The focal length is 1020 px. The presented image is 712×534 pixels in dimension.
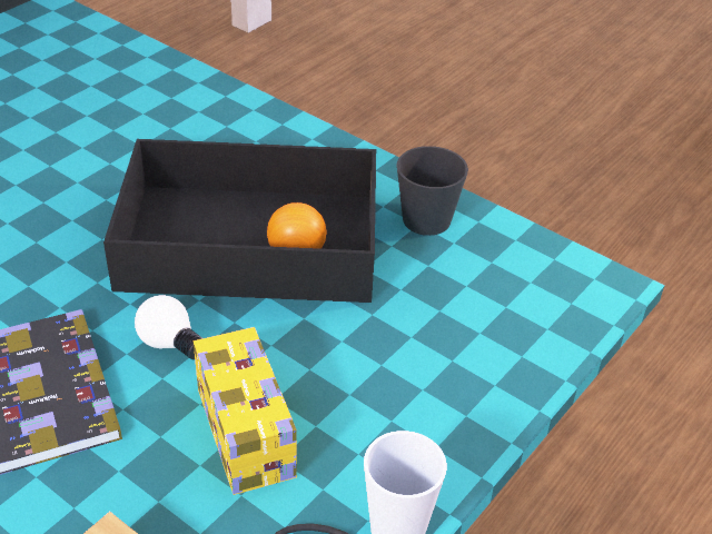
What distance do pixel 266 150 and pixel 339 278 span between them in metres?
0.222

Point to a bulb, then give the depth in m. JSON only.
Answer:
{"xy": [166, 325], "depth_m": 1.079}

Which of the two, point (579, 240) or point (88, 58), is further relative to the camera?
point (579, 240)

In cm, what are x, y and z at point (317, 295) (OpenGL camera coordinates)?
(-4.4, -3.3, -117.7)

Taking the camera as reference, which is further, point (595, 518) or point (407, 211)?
point (595, 518)

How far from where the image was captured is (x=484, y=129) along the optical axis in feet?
8.888

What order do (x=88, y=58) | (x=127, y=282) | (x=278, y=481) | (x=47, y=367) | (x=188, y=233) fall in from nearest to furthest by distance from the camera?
(x=278, y=481) → (x=47, y=367) → (x=127, y=282) → (x=188, y=233) → (x=88, y=58)

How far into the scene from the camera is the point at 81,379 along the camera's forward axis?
1.057 m

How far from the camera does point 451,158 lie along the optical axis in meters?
1.272

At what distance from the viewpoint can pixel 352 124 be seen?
270.6cm

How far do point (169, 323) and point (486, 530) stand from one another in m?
0.914

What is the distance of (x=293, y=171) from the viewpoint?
1302 millimetres

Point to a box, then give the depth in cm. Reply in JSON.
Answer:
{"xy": [246, 411], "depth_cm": 95.9}

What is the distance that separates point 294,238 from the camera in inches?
46.46

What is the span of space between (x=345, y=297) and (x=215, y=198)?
0.812 ft

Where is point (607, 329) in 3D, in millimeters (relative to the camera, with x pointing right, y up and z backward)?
(286, -71, -1163)

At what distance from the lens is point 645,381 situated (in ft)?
6.756

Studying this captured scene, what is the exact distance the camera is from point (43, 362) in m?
1.074

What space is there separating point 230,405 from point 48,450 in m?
0.188

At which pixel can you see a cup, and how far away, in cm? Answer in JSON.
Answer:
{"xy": [425, 201], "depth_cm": 123.0}
